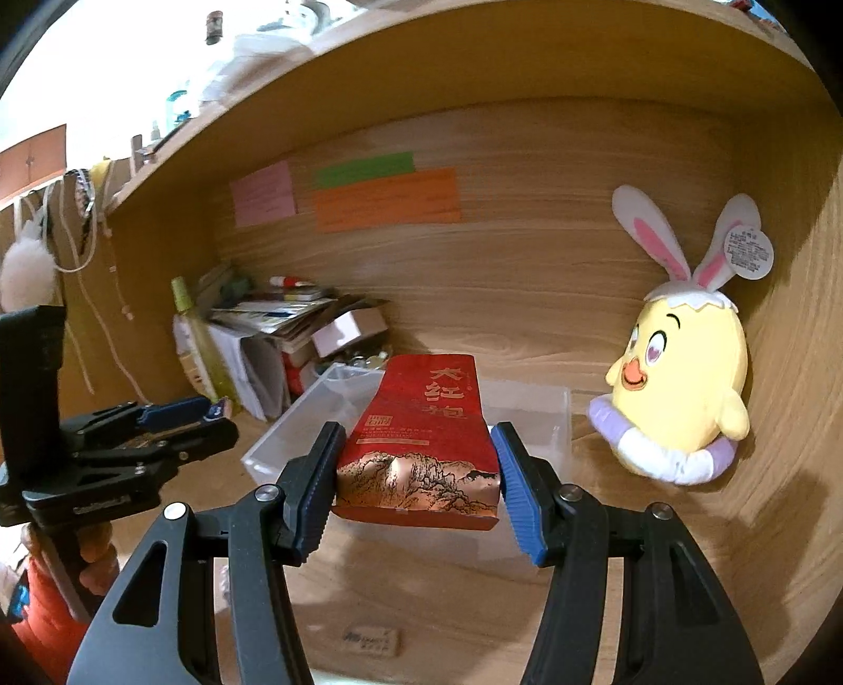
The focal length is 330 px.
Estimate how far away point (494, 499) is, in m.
0.094
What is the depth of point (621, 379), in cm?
25.8
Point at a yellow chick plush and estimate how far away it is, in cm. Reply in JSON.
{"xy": [674, 419], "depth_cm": 18.7}
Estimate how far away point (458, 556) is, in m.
0.211
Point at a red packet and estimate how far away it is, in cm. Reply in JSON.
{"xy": [420, 457], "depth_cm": 10.2}
